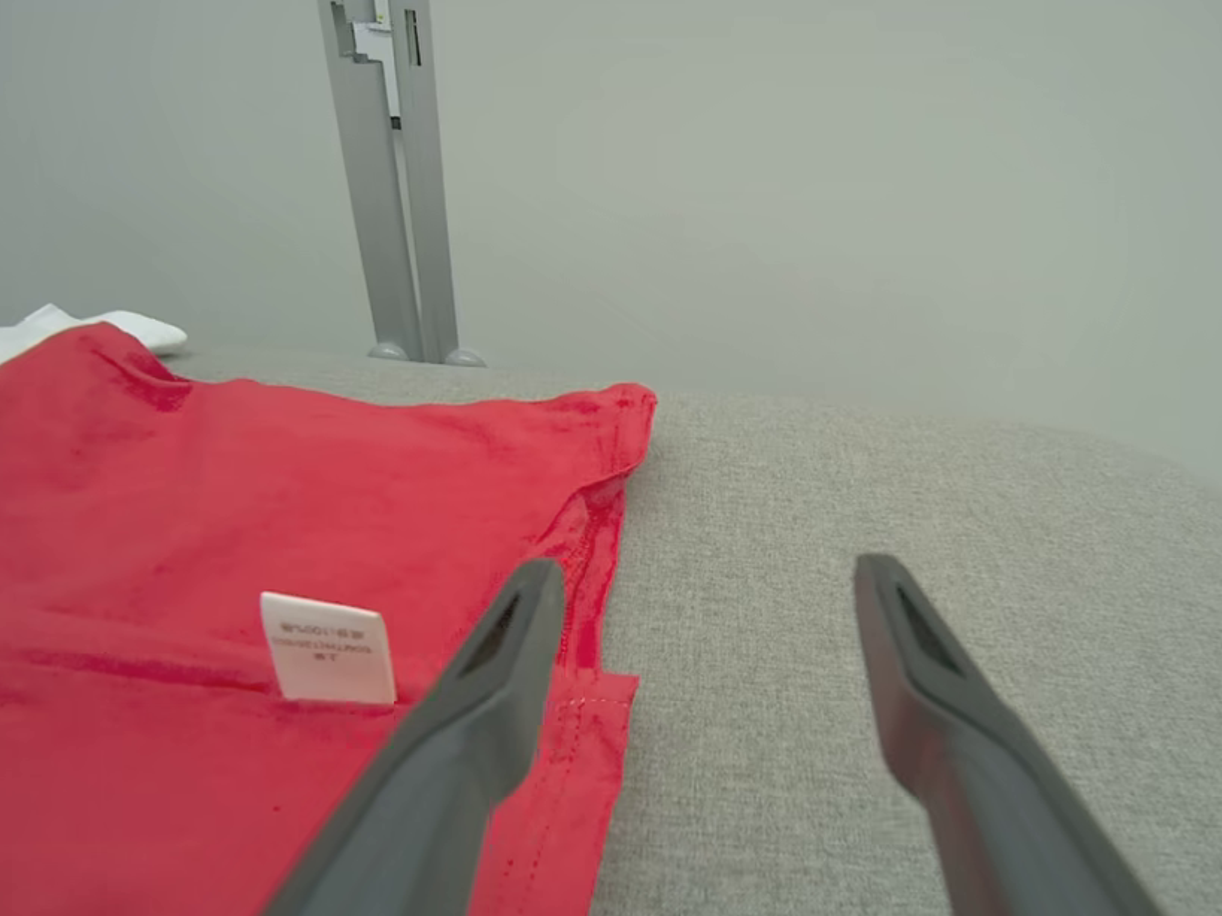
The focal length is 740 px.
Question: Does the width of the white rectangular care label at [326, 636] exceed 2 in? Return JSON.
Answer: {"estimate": false}

